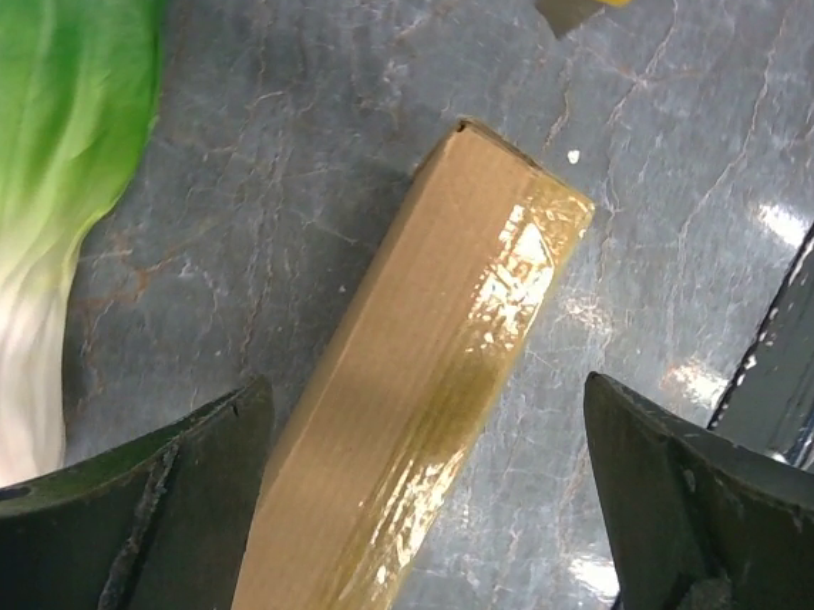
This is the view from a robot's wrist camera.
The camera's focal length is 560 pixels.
how much left or right till im lined up with the bok choy
[centimeters] Roughly 11.4 centimetres left for the bok choy.
Does aligning the hand with the box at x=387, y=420 involve moving right? True or false? False.
Approach-axis distance from fingertips to the box, please. [centimeters] About 0.8 centimetres along the axis.
Where along the depth axis is the bok choy, counting from the camera (centimeters)? About 17.4 centimetres.
